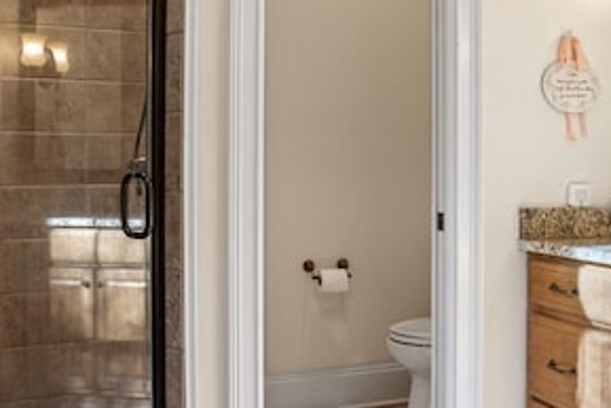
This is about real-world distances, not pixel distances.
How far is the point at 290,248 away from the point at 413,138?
0.85m

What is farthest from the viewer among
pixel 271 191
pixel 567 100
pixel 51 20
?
pixel 271 191

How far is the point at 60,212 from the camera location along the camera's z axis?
1992mm

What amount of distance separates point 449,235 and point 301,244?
116cm

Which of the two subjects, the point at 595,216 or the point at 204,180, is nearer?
the point at 204,180

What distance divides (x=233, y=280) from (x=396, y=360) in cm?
138

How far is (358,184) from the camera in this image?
3.41 metres

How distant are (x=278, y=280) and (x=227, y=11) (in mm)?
1591

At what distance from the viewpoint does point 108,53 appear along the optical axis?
1992 mm

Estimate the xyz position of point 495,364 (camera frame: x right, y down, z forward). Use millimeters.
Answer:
(650, 545, 2344)

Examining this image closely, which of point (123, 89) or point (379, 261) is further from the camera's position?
point (379, 261)

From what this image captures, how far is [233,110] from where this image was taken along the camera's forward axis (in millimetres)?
1988

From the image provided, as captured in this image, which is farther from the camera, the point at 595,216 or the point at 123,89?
the point at 595,216

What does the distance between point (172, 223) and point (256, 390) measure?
1.79 feet

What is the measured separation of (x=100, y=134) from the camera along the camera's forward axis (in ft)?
6.56

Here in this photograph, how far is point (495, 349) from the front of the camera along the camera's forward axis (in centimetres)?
234

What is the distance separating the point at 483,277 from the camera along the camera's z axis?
2305mm

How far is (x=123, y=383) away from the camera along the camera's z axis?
2.05 metres

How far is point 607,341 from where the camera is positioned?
1.98 m

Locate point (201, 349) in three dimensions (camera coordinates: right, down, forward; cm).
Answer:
(-29, 41, 200)

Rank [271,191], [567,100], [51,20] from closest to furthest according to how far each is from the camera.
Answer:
1. [51,20]
2. [567,100]
3. [271,191]

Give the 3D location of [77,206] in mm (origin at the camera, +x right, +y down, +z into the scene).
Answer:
(-633, 4, 2002)

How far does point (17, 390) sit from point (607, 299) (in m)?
1.69
